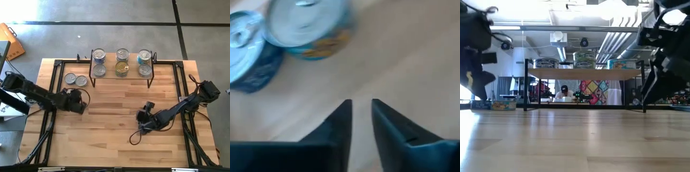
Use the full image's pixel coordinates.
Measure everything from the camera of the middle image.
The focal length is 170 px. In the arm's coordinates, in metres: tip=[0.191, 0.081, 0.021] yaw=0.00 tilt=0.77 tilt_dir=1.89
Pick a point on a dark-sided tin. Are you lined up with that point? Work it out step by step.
Dark-sided tin: at (232, 52)
Spot straight below the gripper: (373, 116)
Error right in the picture: about -0.130 m
Error up in the picture: about 0.062 m
Picture right, in the arm's axes = (cos(yaw), sin(yaw)) = (cos(0.00), sin(0.00)) = (1.000, 0.000)
Picture up, in the arm's axes = (-sin(yaw), cos(yaw)) = (0.000, 1.000)
Move = error right * picture right + error up * picture up = -0.130 * (1.000, 0.000) + 0.062 * (0.000, 1.000) = (-0.130, 0.062) m
New position = tip + move = (0.191, 0.081) + (-0.130, 0.062) = (0.061, 0.143) m
Length of the move = sqrt((-0.130)^2 + 0.062^2) = 0.144 m
Lined up (within 0.02 m)? 0.144 >= 0.02, so no
